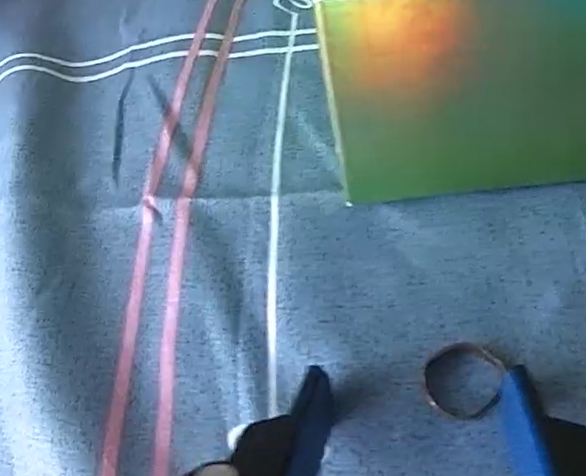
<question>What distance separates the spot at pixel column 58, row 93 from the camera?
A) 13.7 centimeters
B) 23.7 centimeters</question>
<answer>B) 23.7 centimeters</answer>
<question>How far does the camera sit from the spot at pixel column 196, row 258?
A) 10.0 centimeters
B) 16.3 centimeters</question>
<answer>B) 16.3 centimeters</answer>
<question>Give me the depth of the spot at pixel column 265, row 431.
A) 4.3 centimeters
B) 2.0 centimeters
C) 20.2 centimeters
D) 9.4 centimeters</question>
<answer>D) 9.4 centimeters</answer>
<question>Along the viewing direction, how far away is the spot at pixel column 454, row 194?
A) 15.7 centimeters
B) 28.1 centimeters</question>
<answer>A) 15.7 centimeters</answer>
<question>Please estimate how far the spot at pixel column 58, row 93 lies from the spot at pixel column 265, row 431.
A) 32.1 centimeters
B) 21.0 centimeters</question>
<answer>B) 21.0 centimeters</answer>
